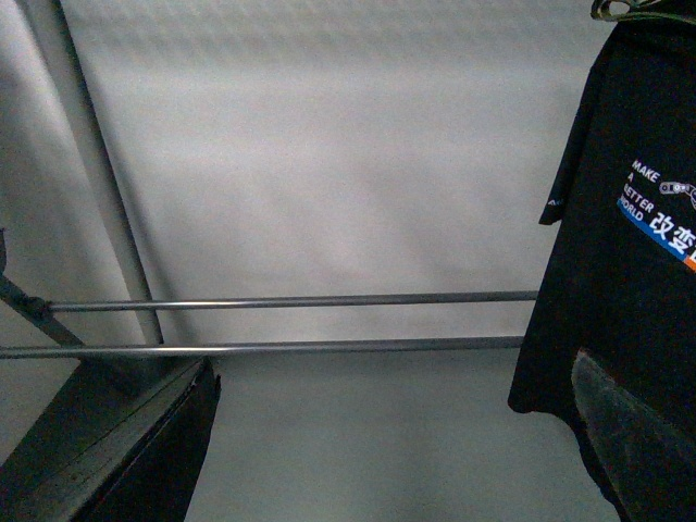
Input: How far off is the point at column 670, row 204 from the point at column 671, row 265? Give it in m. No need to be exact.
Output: Around 0.08 metres, point to point.
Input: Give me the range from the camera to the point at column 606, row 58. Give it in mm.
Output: Its depth is about 592 millimetres.
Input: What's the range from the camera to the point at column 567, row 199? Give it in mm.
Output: Roughly 724 millimetres.
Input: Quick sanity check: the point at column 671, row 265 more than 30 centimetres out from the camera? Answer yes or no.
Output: Yes.
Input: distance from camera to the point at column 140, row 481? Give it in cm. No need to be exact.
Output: Maybe 7 centimetres.
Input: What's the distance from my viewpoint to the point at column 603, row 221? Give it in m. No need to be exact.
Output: Looks like 0.66 metres.
